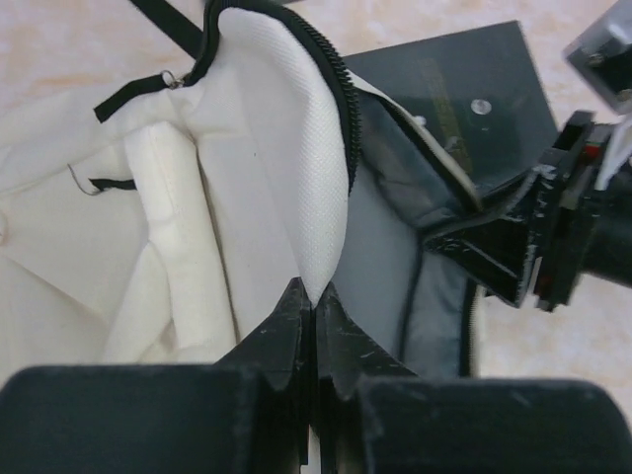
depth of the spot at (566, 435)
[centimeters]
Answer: 3.0 cm
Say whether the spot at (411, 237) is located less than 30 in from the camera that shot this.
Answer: Yes
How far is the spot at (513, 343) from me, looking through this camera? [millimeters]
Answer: 378 mm
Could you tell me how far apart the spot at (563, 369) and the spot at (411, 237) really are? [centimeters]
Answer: 18.7 cm
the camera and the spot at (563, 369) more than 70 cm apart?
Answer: No
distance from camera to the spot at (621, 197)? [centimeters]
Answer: 21.4 cm
